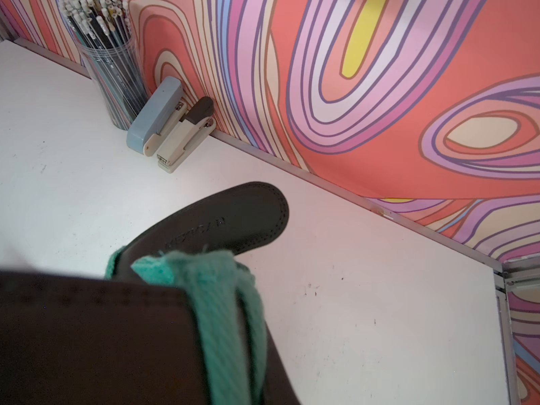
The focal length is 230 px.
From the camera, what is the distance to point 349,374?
339 millimetres

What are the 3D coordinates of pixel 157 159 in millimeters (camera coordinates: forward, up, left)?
(411, 77, 217)

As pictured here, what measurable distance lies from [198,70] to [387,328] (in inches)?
20.57

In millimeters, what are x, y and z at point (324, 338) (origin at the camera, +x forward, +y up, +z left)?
(351, -189, -79)

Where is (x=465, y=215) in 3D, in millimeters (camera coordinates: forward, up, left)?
(460, -21, -350)

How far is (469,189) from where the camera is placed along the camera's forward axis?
41.9 centimetres

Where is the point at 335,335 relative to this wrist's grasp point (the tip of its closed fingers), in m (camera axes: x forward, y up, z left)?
(0.262, -0.137, -0.108)

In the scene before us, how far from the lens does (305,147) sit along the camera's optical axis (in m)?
0.467

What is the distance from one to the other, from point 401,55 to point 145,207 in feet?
1.391

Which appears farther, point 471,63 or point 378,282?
point 378,282

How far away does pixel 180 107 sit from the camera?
1.494 ft

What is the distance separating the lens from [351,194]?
49.4cm

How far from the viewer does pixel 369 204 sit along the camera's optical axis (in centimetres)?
49.4

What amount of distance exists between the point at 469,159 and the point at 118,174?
571mm

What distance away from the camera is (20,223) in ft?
1.001

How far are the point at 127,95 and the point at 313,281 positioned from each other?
436 millimetres

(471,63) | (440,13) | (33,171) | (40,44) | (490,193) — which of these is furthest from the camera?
(40,44)

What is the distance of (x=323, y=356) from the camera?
1.115 feet

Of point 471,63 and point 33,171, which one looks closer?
point 471,63

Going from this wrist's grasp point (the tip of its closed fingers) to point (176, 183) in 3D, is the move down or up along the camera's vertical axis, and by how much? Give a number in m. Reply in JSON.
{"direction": "up", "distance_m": 0.083}

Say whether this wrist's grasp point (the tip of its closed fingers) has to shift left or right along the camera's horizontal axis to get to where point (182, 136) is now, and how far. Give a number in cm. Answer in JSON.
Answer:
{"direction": "left", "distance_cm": 14.9}

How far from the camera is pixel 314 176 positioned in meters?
0.496

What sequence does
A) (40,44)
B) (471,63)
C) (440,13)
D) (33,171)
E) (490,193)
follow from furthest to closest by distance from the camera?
(40,44) → (490,193) → (33,171) → (471,63) → (440,13)

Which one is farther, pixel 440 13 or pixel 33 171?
pixel 33 171

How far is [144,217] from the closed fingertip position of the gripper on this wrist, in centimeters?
33.3

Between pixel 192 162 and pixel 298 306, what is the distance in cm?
30.4

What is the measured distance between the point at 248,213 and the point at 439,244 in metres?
0.480
